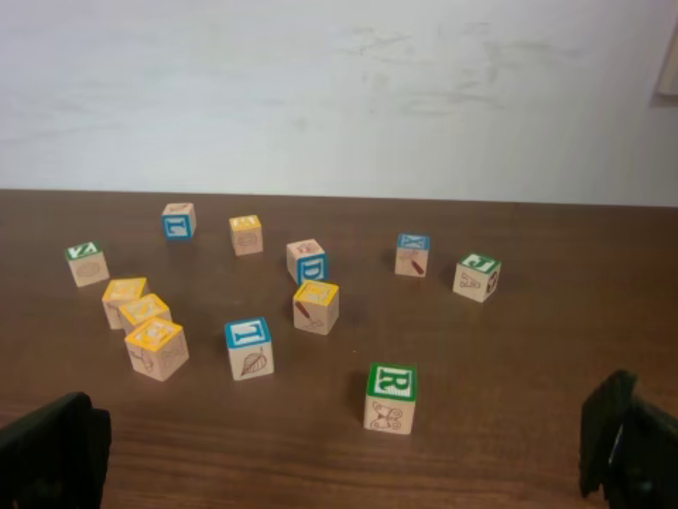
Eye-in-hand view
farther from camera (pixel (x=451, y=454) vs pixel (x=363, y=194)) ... pixel (x=363, y=194)
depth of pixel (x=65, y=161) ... 622 millimeters
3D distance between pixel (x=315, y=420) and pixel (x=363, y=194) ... 376 millimeters
